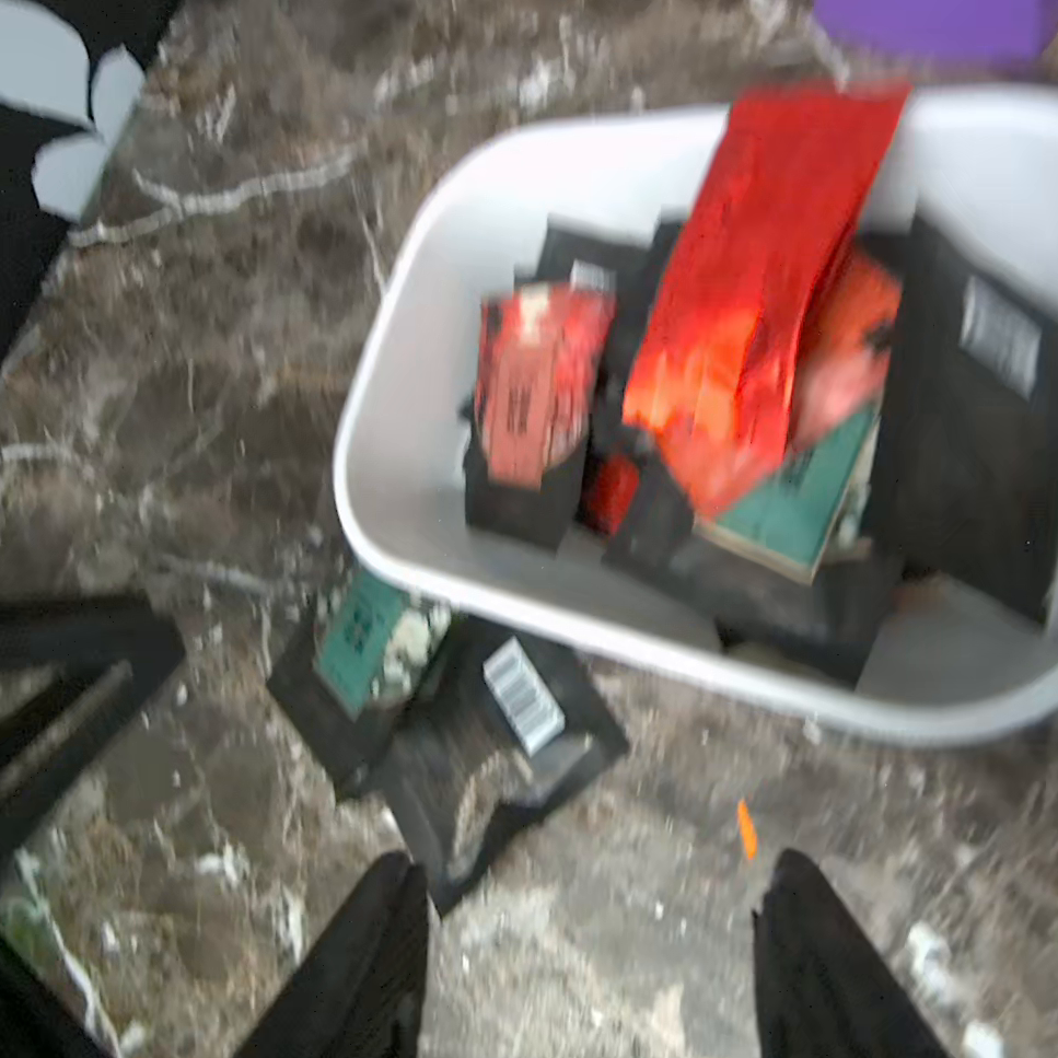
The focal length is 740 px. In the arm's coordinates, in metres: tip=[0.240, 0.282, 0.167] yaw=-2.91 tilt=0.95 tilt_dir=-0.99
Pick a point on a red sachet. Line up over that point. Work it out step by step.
Red sachet: at (805, 141)
Going straight down, the gripper lands at: (803, 836)
Offset right in the image ≈ 0.034 m
Offset up in the image ≈ 0.176 m
Image right, in the arm's axes = (cos(yaw), sin(yaw)) = (cos(-2.91), sin(-2.91)) = (-0.973, -0.230)
Image up, in the arm's axes = (-sin(yaw), cos(yaw)) = (0.230, -0.973)
Move = offset right × image right + offset up × image up = 0.034 × (-0.973, -0.230) + 0.176 × (0.230, -0.973) = (0.007, -0.179) m
New position = tip + move = (0.240, 0.282) + (0.007, -0.179) = (0.247, 0.103) m
Length of the move = √(0.007² + (-0.179)²) = 0.179 m
Lined up to begin with (within 0.02 m)? 0.179 ≥ 0.02, so no
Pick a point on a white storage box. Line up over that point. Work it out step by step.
White storage box: at (1046, 182)
Going straight down, the gripper lands at: (803, 836)
Offset right in the image ≈ 0.095 m
Offset up in the image ≈ 0.157 m
Image right, in the arm's axes = (cos(yaw), sin(yaw)) = (cos(-2.91), sin(-2.91)) = (-0.973, -0.230)
Image up, in the arm's axes = (-sin(yaw), cos(yaw)) = (0.230, -0.973)
Move = offset right × image right + offset up × image up = 0.095 × (-0.973, -0.230) + 0.157 × (0.230, -0.973) = (-0.056, -0.175) m
New position = tip + move = (0.240, 0.282) + (-0.056, -0.175) = (0.184, 0.107) m
Length of the move = √((-0.056)² + (-0.175)²) = 0.184 m
Lined up to begin with (within 0.02 m)? 0.184 ≥ 0.02, so no
